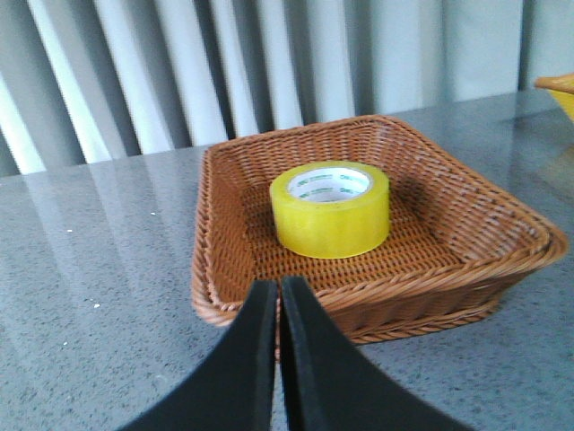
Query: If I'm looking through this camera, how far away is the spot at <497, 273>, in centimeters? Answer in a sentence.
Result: The distance between the lens and the spot at <497, 273> is 25.5 centimeters.
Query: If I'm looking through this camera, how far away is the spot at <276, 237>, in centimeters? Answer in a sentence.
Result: The distance between the lens and the spot at <276, 237> is 42.7 centimeters.
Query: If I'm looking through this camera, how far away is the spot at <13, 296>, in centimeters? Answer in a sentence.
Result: The distance between the lens and the spot at <13, 296> is 41.7 centimeters.
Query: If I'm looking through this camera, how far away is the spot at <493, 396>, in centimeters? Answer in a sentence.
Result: The distance between the lens and the spot at <493, 396> is 25.7 centimeters.
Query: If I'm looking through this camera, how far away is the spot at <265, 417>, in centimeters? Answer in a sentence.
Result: The distance between the lens and the spot at <265, 417> is 6.8 centimeters.
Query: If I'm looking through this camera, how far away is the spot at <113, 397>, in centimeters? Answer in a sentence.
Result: The distance between the lens and the spot at <113, 397> is 29.3 centimeters.
